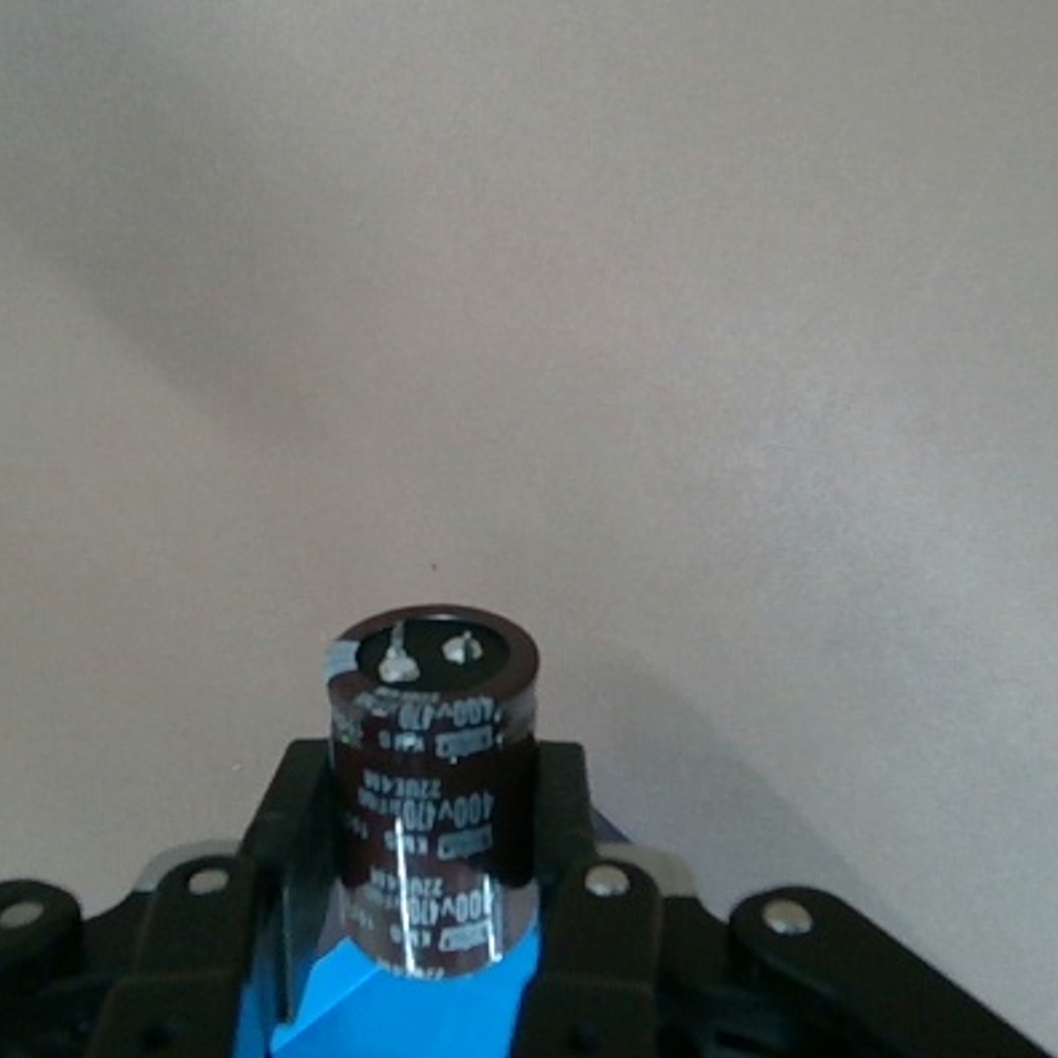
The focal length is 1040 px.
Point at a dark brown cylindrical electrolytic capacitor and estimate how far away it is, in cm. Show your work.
Position in the image: (431, 682)
Edge pixels: (431, 607), (431, 976)
Apparent size = 976 - 607 = 369 px
Physical size ≈ 5.1 cm
Distance = focal length × physical size / apparent size = 1040 × 5.1 / 369 = 14.4 cm
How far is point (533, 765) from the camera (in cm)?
14.6
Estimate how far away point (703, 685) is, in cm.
31.0
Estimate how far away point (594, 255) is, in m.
0.275
